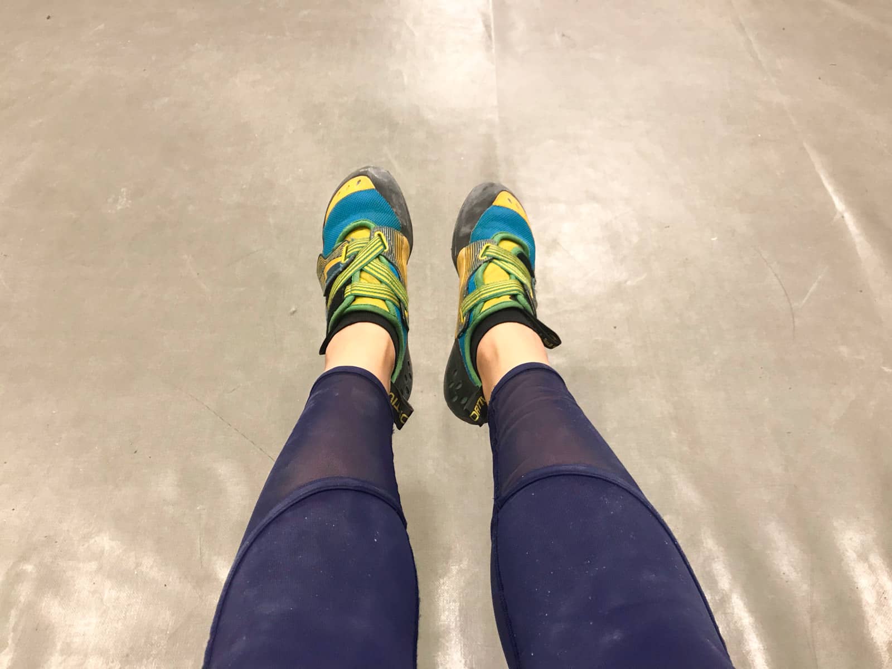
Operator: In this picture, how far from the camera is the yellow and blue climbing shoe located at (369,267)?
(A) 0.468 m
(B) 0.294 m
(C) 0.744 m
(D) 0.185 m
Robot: A
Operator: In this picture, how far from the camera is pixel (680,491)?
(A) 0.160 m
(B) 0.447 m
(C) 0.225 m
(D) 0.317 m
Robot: B
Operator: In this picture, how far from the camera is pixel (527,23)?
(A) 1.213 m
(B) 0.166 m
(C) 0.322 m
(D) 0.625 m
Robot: D
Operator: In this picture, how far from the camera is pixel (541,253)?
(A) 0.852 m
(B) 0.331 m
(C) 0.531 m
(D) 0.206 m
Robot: C
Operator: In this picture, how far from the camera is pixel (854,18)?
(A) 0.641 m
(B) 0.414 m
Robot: A
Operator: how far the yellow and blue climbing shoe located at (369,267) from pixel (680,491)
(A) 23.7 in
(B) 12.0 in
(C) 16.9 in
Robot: B
